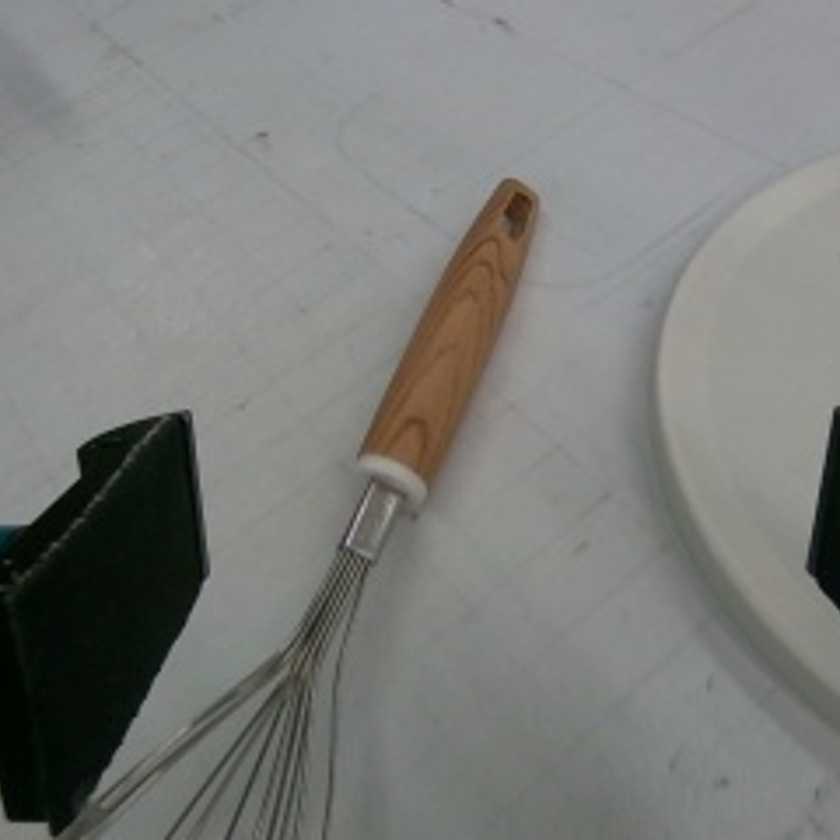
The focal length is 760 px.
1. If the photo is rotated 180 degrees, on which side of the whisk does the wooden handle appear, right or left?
left
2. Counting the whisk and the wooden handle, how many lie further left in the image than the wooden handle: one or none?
one
